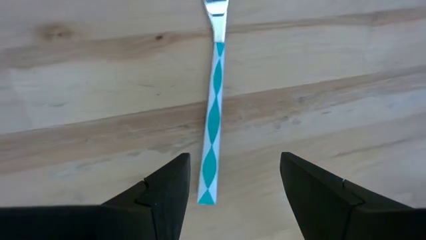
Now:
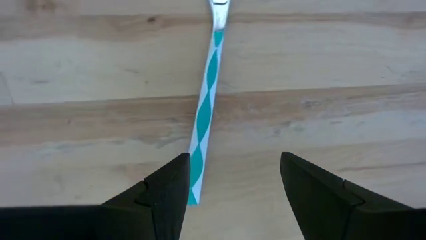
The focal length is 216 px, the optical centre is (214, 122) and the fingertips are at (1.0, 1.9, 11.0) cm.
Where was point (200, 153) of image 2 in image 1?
[213, 155]
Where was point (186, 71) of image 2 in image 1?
[193, 81]
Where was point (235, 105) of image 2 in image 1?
[238, 106]
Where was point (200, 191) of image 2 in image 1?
[216, 191]
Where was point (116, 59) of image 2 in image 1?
[128, 76]
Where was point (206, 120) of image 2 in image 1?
[215, 123]
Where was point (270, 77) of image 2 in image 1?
[267, 78]
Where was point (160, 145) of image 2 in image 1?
[174, 152]
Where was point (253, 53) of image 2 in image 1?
[251, 59]
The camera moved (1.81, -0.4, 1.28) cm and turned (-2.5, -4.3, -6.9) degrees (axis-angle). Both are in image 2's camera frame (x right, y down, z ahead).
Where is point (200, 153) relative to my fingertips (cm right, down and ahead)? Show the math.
Match in image 1: (213, 155)
Lens distortion: small
Without the rotation = (213, 155) rotated by (2.5, 4.3, 6.9) degrees = (226, 146)
Parallax in x = 226 − 200 = 26 px
Pixels from centre = 226 − 214 = 12 px
Depth = (focal length × move right − pixels from centre × move ahead) ÷ parallax = (216 × 1.81 − 12 × 1.28) ÷ 26 = (390.96 − 15.36) ÷ 26 = 375.6 ÷ 26 = 14.4 cm
Right of the camera = (x − centre x) × depth ÷ focal length = (200 − 214) × 14.4 ÷ 216 = -0.9 cm
Down from the camera = (y − centre y) × depth ÷ focal length = (153 − 122) × 14.4 ÷ 216 = 2.1 cm
Offset = (right, down, depth) − fingertips = (-0.9, 2.1, 14.4) − (1.0, 1.9, 11.0) = (-1.9, 0.2, 3.4) cm
Between the fingers? no
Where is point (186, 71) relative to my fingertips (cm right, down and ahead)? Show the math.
Match in image 1: (193, 81)
Lens distortion: small
Without the rotation = (193, 81) rotated by (2.5, 4.3, 6.9) degrees = (215, 70)
Parallax in x = 215 − 186 = 29 px
Pixels from centre = 215 − 214 = 1 px
Depth = (focal length × move right − pixels from centre × move ahead) ÷ parallax = (216 × 1.81 − 1 × 1.28) ÷ 29 = (390.96 − 1.28) ÷ 29 = 389.68 ÷ 29 = 13.4 cm
Right of the camera = (x − centre x) × depth ÷ focal length = (186 − 214) × 13.4 ÷ 216 = -1.7 cm
Down from the camera = (y − centre y) × depth ÷ focal length = (71 − 122) × 13.4 ÷ 216 = -3.2 cm
Offset = (right, down, depth) − fingertips = (-1.7, -3.2, 13.4) − (1.0, 1.9, 11.0) = (-2.7, -5.1, 2.4) cm
Between the fingers? no
